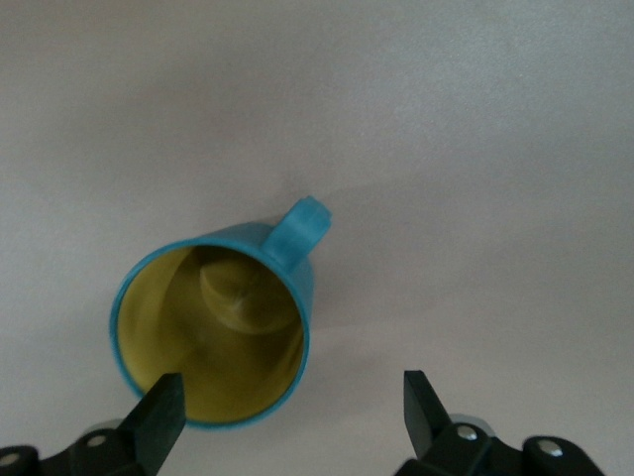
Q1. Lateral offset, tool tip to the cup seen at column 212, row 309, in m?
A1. I'd say 0.055 metres to the left.

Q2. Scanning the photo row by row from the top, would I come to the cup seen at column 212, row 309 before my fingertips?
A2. Yes.

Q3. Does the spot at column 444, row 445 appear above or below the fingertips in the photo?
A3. In the photo, the spot at column 444, row 445 is below the fingertips.

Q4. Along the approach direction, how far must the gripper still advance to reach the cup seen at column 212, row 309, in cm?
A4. Still 7.5 centimetres.

